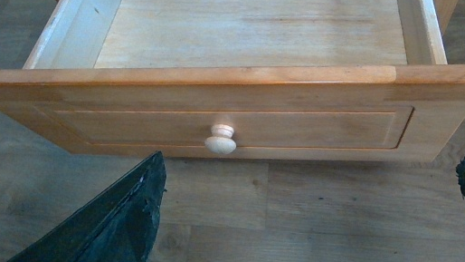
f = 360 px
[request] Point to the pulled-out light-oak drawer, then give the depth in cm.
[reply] <259, 76>, 23.6 centimetres
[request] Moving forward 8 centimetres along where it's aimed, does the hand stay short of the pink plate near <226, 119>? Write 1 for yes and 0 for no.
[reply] Not found.
